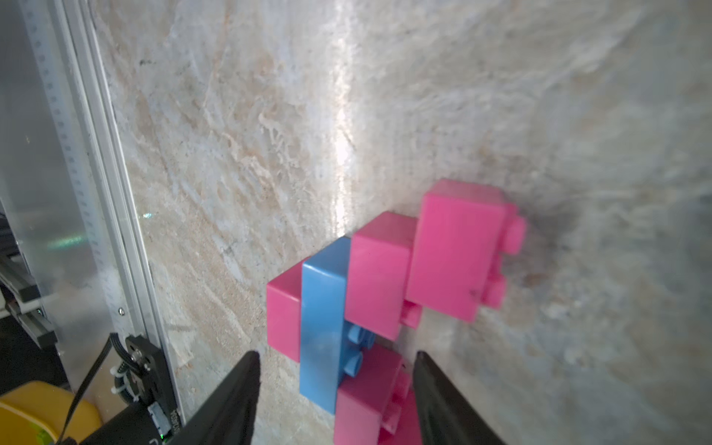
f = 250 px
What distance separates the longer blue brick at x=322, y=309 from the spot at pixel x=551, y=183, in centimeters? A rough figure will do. roughly 8 cm
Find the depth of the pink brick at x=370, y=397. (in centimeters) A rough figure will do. roughly 10 cm
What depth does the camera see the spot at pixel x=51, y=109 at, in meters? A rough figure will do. roughly 0.25 m
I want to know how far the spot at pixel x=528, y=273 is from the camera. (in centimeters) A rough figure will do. roughly 9 cm
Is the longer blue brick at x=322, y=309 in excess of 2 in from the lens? yes
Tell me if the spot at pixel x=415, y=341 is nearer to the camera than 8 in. yes
